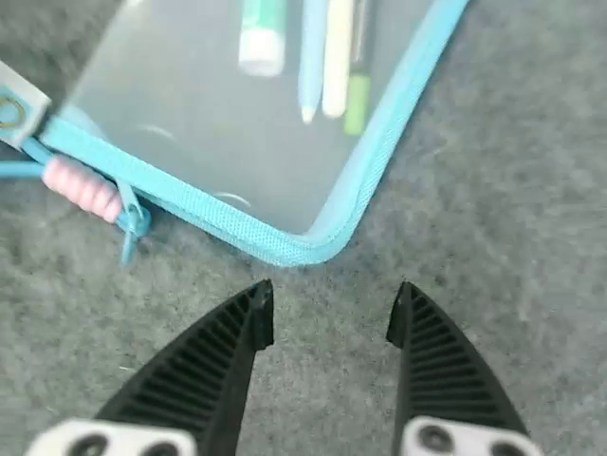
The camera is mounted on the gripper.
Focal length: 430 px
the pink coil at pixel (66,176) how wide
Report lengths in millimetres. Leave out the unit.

15

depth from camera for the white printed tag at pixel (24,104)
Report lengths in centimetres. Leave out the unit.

17.2

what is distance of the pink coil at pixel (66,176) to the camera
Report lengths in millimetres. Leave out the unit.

173

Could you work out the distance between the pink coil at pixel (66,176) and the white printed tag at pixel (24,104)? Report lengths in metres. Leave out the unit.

0.033

